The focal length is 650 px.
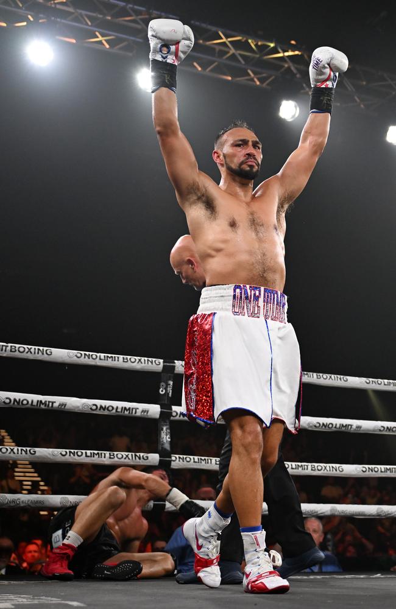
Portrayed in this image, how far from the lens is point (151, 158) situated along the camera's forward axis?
6.04m

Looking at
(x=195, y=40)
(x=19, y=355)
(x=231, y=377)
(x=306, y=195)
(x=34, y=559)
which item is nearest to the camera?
(x=231, y=377)

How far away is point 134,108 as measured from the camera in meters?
5.81

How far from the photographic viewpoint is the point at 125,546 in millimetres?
3271

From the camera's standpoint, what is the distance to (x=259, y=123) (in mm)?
6234

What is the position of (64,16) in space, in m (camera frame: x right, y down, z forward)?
(-1.05, -2.27, 5.13)

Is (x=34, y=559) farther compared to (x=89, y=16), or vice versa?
(x=89, y=16)

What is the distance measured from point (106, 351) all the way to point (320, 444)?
2.65 meters

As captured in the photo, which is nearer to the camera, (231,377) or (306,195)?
(231,377)

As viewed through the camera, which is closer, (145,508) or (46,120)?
(145,508)

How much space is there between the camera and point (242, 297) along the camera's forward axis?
221 cm

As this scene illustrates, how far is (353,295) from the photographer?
685cm

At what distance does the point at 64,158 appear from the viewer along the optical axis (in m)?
5.77

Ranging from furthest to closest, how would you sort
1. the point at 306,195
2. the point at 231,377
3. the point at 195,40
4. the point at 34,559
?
1. the point at 306,195
2. the point at 195,40
3. the point at 34,559
4. the point at 231,377

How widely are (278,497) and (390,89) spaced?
4.78m

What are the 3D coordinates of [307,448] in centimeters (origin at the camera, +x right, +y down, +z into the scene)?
(118, 156, 704)

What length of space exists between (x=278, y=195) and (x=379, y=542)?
448 cm

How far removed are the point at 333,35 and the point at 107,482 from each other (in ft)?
14.1

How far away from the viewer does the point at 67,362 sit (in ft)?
10.3

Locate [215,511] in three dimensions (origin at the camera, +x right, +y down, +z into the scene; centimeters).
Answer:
(6, 71, 225)

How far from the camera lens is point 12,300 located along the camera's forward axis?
6203 mm

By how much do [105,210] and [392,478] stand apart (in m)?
4.40

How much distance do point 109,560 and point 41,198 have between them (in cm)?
380
